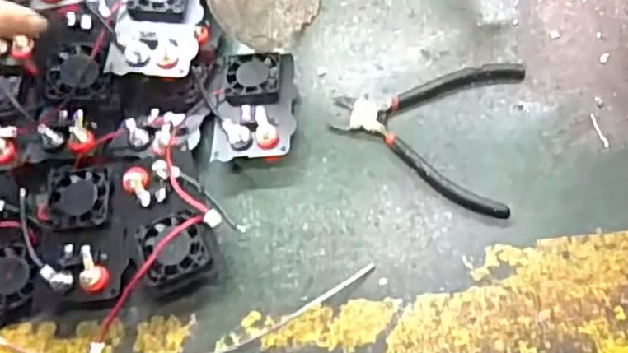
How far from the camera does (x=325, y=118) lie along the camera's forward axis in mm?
491

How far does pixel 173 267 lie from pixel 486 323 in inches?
8.20

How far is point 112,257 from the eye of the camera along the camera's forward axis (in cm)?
46.8

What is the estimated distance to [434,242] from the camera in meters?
0.449

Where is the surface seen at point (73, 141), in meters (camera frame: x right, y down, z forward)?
(-0.164, -0.028, 0.491)

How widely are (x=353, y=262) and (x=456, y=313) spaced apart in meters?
0.079

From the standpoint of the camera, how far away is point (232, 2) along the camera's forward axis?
1.452ft

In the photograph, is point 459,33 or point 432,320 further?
point 459,33

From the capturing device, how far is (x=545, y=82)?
1.512 ft

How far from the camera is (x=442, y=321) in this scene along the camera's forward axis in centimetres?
43.4

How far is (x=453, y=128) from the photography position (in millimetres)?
466

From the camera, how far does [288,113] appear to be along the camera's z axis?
48.5 centimetres

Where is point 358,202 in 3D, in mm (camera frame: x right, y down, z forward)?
(35, 18, 467)

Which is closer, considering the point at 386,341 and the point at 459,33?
the point at 386,341

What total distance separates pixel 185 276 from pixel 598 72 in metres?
0.329

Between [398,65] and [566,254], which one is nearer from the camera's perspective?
[566,254]

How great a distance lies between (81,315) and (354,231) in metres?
0.191

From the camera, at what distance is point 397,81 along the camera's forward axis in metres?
0.486

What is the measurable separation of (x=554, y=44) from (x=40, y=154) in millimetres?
388

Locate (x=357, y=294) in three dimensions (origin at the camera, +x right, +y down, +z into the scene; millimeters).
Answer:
(33, 79, 451)

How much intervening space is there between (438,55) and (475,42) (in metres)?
0.033
